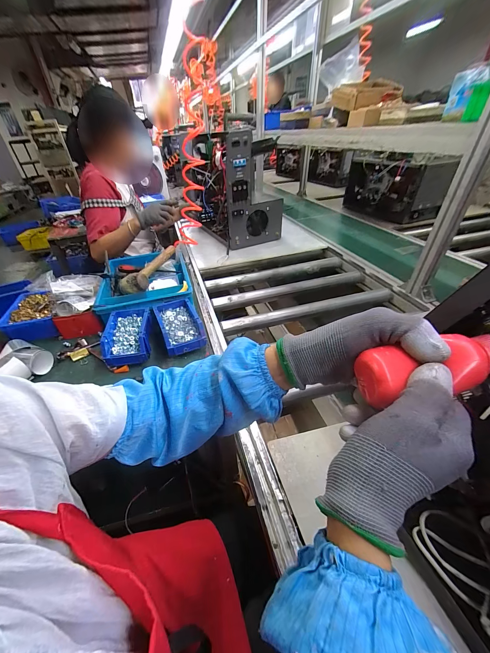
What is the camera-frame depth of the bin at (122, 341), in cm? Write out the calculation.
Edge pixels: (125, 309), (125, 365)
True size parallel to the image plane ≈ 14.3 cm
Size in pixels = 365 - 309 = 56 px
Focal length ≈ 250 px
Distance = focal length * true size / size in pixels = 250 * 14.3 / 56 = 63.8 cm
